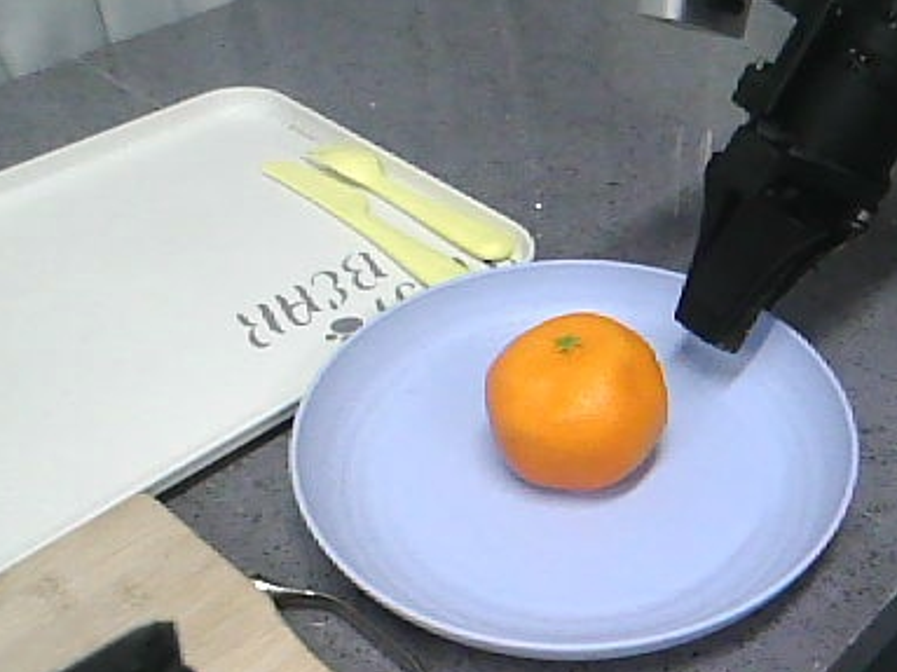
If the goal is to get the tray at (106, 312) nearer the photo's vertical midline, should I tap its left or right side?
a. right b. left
b
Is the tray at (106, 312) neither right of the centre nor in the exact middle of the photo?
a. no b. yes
b
